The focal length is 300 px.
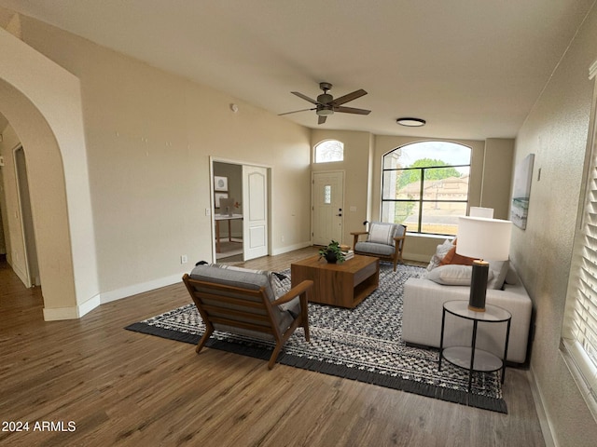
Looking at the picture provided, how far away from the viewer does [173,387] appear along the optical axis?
2143 mm

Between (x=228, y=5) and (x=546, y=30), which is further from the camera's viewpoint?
(x=228, y=5)

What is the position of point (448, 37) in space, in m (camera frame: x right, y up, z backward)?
(1.11, 1.38, -2.22)

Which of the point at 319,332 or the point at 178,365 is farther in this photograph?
the point at 319,332

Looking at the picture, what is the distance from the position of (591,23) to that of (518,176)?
2.82 meters

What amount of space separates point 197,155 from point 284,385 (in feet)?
12.4

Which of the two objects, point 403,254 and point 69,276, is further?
point 403,254

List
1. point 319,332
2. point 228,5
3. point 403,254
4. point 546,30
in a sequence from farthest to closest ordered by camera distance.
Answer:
point 403,254 → point 319,332 → point 228,5 → point 546,30

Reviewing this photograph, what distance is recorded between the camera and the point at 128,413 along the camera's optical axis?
189cm

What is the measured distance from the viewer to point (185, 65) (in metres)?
3.94

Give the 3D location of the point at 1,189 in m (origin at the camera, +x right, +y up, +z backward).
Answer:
(-5.65, 0.65, -5.70)

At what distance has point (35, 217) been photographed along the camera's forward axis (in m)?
3.12

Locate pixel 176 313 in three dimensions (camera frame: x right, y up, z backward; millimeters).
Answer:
(-1385, -1024, -3406)

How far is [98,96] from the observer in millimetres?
3533

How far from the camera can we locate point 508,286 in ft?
8.83

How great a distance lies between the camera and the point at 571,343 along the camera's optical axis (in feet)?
4.93

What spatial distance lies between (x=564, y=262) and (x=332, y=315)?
7.27ft

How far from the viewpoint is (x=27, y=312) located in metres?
3.46

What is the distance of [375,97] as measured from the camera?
13.1 feet

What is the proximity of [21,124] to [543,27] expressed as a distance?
4385mm

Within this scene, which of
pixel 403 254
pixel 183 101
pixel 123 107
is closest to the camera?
pixel 123 107

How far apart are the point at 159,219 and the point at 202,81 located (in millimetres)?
2208

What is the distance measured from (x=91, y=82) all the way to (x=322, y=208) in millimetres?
5337
